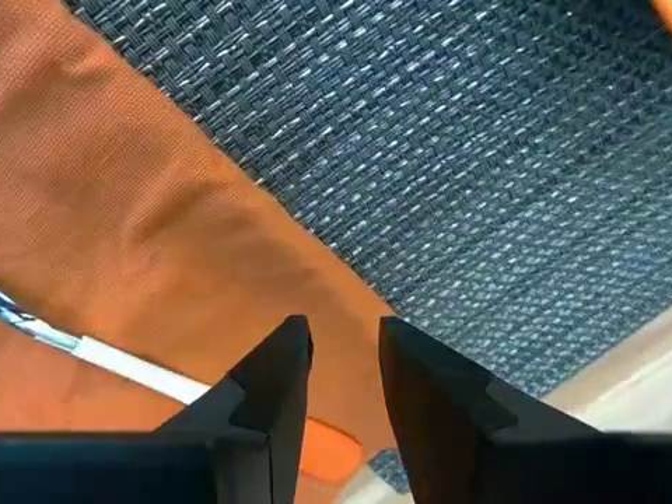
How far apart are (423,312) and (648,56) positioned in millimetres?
103

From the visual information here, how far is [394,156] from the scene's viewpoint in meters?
0.13

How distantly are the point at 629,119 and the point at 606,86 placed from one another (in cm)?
1.6

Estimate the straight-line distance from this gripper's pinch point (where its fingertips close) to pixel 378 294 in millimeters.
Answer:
41

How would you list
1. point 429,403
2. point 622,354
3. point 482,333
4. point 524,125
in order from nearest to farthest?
point 429,403 < point 524,125 < point 482,333 < point 622,354

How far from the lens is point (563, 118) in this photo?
143mm

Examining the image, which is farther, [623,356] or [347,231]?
[623,356]

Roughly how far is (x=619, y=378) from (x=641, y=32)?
0.16m

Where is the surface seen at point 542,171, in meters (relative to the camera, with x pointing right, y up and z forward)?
(0.065, 0.025, 0.149)

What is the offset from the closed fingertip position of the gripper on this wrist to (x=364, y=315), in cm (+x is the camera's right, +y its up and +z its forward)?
(0.8, -0.1, 4.2)

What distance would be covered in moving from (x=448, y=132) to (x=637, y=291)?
12.1cm

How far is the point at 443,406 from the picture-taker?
0.07 meters

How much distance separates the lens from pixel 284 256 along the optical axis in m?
0.13

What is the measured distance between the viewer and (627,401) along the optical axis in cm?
23.8

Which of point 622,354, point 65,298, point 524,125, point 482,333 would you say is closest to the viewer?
point 65,298

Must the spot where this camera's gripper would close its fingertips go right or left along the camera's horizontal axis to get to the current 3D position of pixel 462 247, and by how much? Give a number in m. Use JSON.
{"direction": "right", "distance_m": 0.040}

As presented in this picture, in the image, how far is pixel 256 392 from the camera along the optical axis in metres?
0.07

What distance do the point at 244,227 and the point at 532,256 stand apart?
101mm

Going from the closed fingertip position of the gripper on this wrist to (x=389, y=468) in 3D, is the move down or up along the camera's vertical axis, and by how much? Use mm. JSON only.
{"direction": "down", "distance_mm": 72}

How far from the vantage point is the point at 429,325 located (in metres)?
0.16

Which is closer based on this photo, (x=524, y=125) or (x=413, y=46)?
(x=413, y=46)

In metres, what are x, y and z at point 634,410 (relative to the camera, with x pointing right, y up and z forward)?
(0.154, -0.083, 0.246)

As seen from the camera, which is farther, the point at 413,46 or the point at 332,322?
the point at 332,322

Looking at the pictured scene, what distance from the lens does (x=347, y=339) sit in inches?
6.08

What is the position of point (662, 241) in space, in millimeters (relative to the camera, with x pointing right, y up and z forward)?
(125, 4, 184)

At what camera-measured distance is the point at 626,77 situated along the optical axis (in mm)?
145

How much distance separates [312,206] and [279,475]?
3.04 inches
